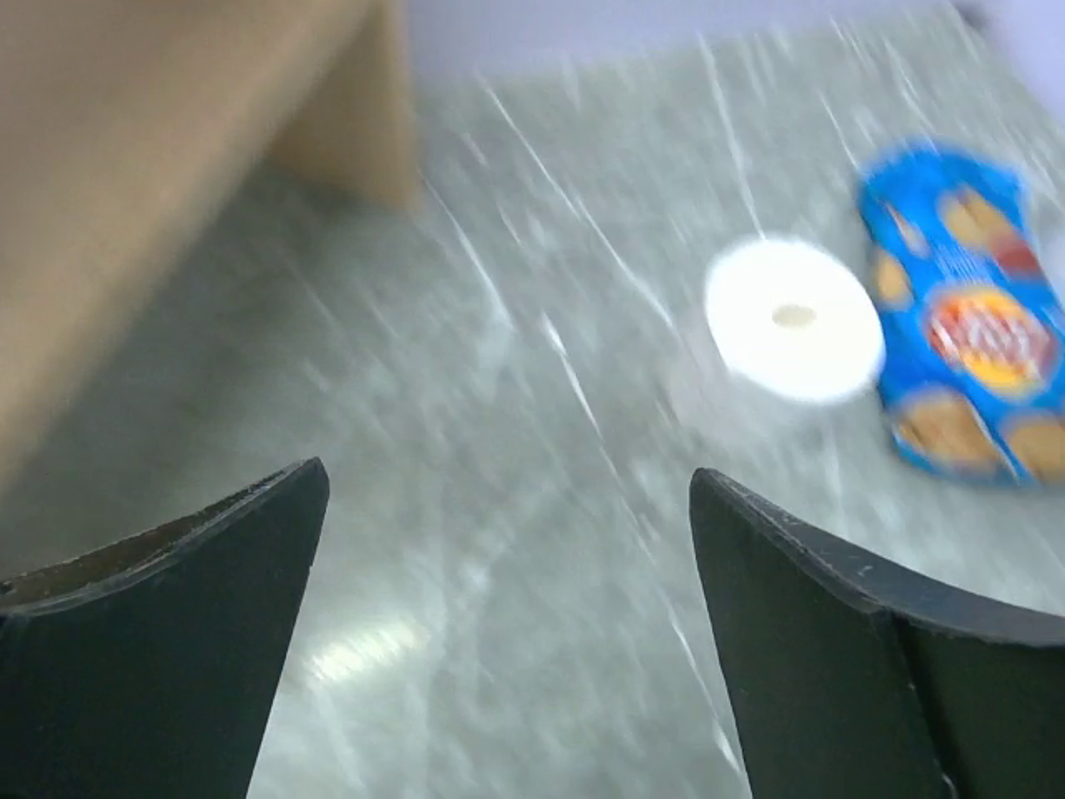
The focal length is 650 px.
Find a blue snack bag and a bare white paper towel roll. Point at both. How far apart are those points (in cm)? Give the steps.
Blue snack bag: pixel (967, 303), depth ≈ 52.0 cm
Bare white paper towel roll: pixel (786, 337), depth ≈ 40.3 cm
Offset across the image ≈ 19.8 cm
Depth offset = 52.0 - 40.3 = 11.7 cm
Straight-line distance = √(offset across the image² + depth offset²) = √(19.8² + 11.7²) = 23.0 cm
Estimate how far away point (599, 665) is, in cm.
40.8
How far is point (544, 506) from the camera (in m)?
0.447
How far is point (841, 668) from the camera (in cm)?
7.8
